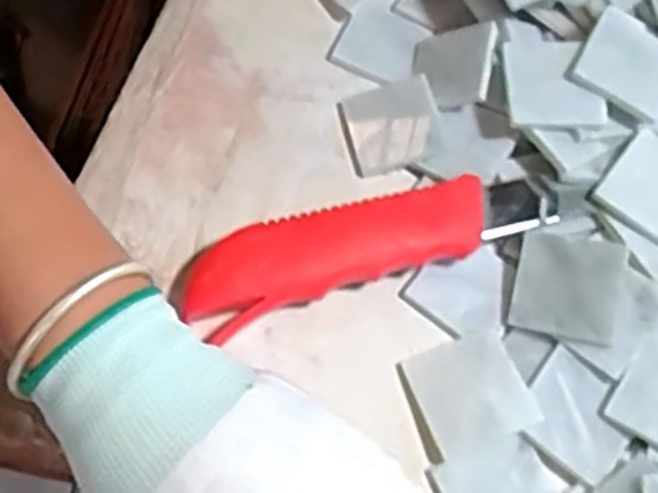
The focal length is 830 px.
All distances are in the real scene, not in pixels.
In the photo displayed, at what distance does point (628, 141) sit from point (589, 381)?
126 millimetres

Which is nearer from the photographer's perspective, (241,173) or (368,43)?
(241,173)

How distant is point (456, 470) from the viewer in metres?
0.374

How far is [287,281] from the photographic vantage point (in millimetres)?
377

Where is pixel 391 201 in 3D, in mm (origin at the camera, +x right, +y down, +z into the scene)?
(29, -22, 402)

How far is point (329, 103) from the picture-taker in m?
0.455

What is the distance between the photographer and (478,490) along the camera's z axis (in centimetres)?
37.3

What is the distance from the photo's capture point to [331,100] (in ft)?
1.495

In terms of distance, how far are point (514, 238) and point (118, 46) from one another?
1.924ft

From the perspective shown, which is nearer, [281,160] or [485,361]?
[485,361]

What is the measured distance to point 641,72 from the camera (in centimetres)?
42.7

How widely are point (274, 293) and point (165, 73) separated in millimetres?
149

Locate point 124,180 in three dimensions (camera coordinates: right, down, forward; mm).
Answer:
(-103, -34, 412)

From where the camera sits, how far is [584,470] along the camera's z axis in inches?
14.86

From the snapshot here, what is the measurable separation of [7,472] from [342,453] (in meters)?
0.137

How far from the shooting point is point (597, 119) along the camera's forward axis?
0.423 meters

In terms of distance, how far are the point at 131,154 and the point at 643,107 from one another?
261 millimetres

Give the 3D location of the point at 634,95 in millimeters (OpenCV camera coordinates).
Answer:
(153, -77, 424)

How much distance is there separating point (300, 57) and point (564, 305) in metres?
0.196

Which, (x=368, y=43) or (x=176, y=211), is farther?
(x=368, y=43)

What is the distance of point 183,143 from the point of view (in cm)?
42.8
